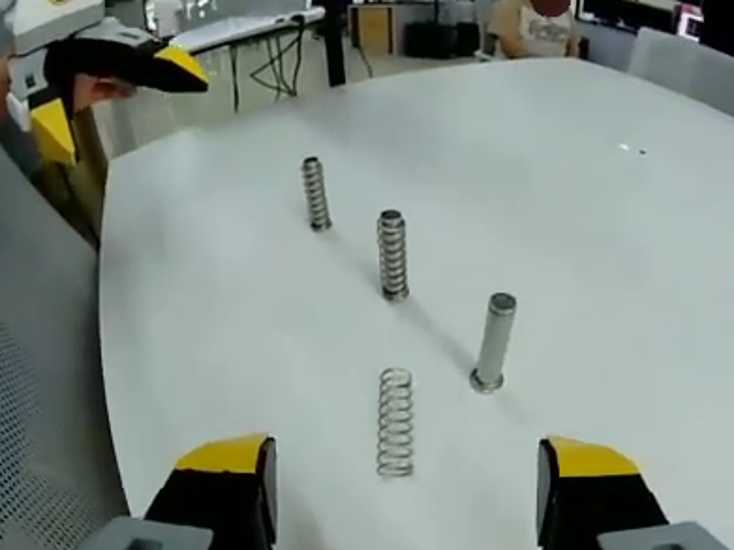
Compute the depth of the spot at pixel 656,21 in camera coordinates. 3.049 m
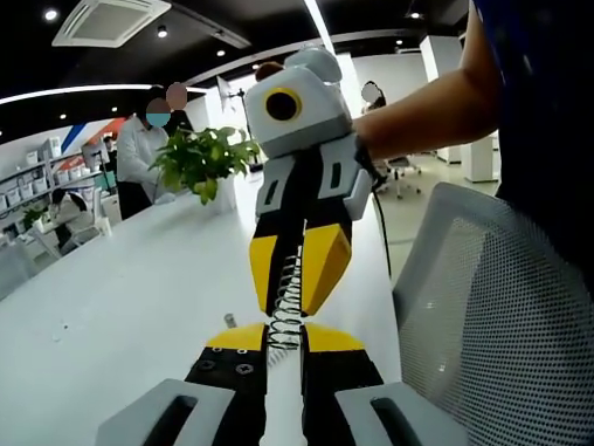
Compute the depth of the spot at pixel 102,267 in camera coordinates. 0.572 m
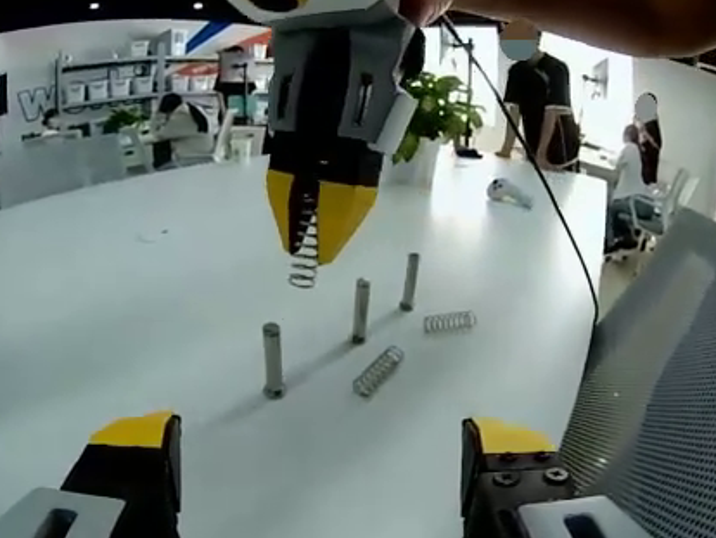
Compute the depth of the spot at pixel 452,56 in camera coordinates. 2.054 m
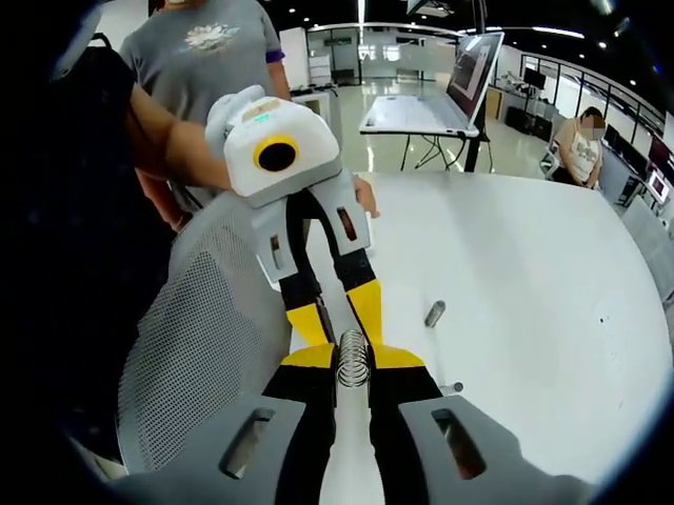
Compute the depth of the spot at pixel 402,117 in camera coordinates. 0.441 m
